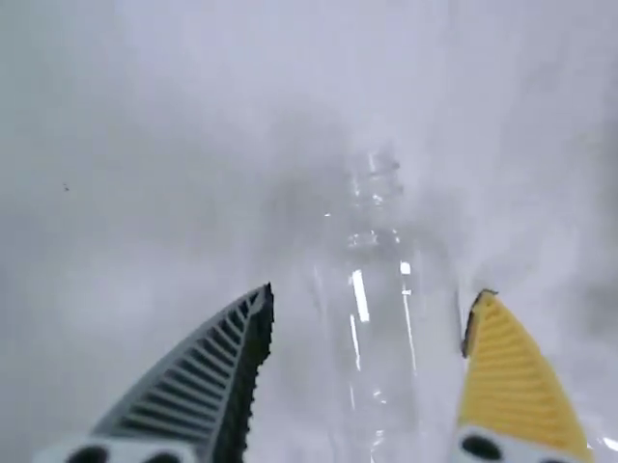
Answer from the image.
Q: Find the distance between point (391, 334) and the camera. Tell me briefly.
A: In camera coordinates, point (391, 334) has a depth of 0.143 metres.
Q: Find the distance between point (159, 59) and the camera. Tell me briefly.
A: In camera coordinates, point (159, 59) has a depth of 0.128 metres.
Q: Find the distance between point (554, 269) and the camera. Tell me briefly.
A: In camera coordinates, point (554, 269) has a depth of 0.136 metres.
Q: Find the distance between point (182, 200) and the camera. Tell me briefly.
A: In camera coordinates, point (182, 200) has a depth of 0.136 metres.
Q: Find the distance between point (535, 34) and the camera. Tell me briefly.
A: In camera coordinates, point (535, 34) has a depth of 0.122 metres.
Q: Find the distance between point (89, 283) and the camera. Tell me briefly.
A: In camera coordinates, point (89, 283) has a depth of 0.143 metres.
